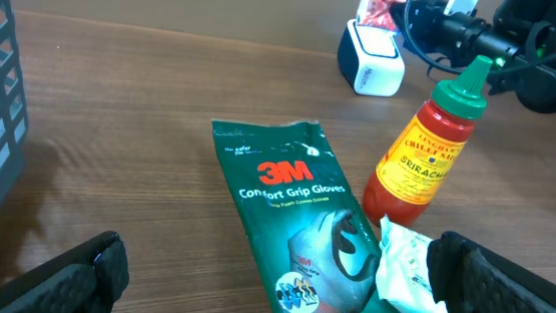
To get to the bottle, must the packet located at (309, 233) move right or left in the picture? right
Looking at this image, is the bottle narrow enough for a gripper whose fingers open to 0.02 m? no
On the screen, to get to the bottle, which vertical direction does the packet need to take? up
